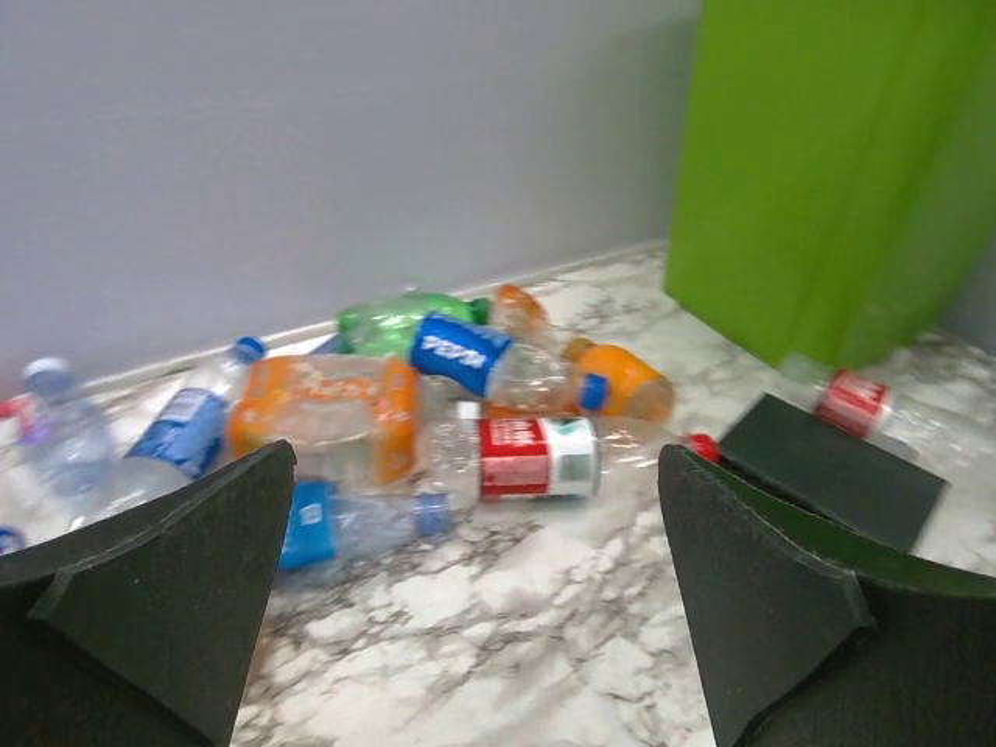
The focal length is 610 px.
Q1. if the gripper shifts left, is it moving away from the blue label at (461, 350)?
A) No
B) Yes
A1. A)

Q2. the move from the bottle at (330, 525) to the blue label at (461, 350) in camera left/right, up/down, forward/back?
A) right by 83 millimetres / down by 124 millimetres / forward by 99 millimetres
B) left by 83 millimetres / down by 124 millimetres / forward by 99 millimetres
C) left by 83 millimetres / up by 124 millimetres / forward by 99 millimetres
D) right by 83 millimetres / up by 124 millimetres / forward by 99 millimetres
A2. D)

